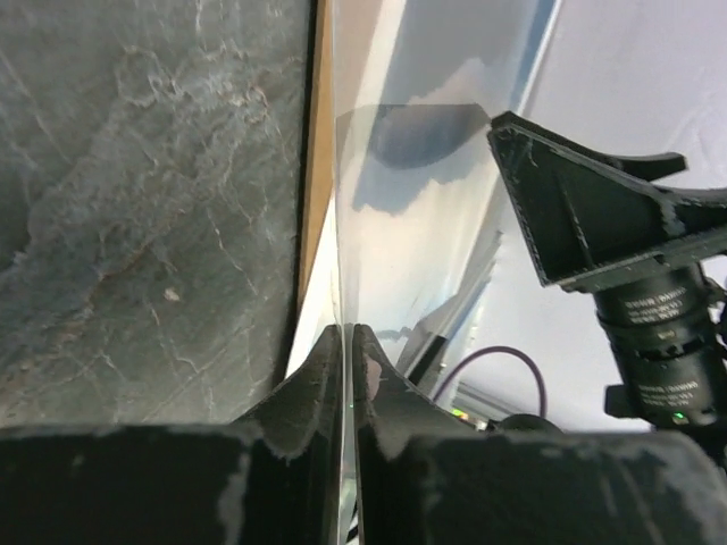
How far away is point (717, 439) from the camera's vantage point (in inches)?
11.09

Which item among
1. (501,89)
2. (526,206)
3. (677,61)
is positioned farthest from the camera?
(677,61)

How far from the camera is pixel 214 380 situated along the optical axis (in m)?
0.154

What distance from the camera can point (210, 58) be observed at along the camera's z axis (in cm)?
10.5

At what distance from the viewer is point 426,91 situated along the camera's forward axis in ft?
0.708

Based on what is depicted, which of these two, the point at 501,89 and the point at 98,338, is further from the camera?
the point at 501,89

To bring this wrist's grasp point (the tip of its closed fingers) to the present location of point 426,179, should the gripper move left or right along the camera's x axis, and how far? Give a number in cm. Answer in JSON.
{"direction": "right", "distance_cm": 3.8}

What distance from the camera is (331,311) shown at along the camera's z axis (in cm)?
20.5

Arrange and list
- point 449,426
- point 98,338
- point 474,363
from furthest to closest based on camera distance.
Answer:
1. point 474,363
2. point 98,338
3. point 449,426

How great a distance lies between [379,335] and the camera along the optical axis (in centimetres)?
29.0

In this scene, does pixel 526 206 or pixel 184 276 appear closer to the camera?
pixel 184 276

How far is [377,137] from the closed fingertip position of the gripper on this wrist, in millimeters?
82

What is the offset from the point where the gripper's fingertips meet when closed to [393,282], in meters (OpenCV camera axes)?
(0.022, -0.014, 0.125)

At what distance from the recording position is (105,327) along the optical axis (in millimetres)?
107

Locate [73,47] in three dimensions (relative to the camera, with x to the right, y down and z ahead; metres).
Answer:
(-0.048, -0.037, 0.079)

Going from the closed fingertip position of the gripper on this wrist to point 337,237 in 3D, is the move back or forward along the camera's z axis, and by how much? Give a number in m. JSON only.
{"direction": "forward", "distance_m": 0.040}

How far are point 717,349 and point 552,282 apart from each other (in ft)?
0.387

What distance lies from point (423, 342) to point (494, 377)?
367mm

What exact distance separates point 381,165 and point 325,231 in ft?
0.148

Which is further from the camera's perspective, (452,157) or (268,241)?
(452,157)

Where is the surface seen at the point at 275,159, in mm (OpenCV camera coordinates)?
(-25, -32, 140)

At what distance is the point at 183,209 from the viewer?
11.5 cm

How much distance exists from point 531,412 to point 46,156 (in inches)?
29.86

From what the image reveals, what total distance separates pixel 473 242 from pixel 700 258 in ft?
0.765

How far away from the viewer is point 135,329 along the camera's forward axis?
11.5cm

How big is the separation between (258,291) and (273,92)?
62mm

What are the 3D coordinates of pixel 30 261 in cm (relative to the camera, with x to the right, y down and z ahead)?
(-6.0, -0.2, 8.6)
